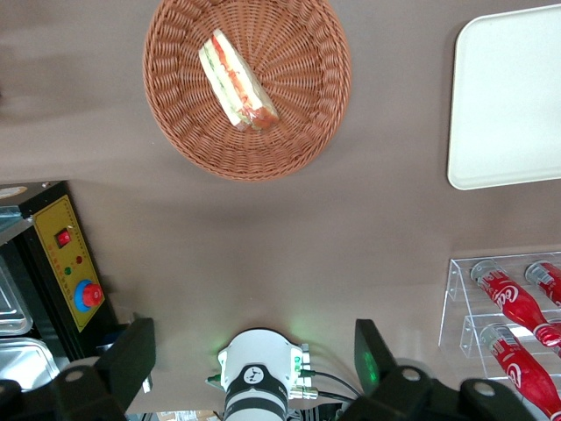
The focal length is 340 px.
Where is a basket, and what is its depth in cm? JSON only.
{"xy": [298, 132], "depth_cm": 54.6}
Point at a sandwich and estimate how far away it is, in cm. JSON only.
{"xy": [235, 81], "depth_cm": 43.8}
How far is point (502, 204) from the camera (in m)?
0.610
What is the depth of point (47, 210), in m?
0.545
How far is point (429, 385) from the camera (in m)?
0.100
